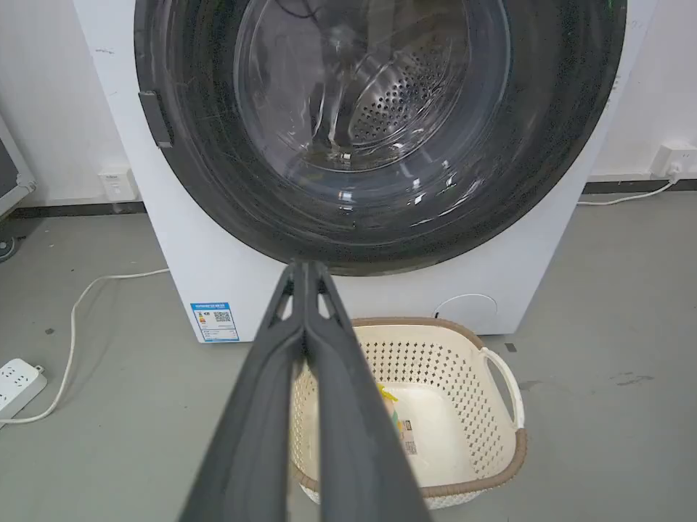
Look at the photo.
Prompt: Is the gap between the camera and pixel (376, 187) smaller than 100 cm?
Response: Yep.

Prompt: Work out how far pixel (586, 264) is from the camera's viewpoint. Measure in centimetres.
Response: 90.3

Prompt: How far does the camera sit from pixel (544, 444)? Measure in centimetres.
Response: 57.6

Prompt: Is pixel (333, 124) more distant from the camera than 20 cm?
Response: Yep.

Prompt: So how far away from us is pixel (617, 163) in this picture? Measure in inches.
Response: 42.8

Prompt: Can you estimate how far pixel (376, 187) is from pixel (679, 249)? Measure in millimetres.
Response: 915

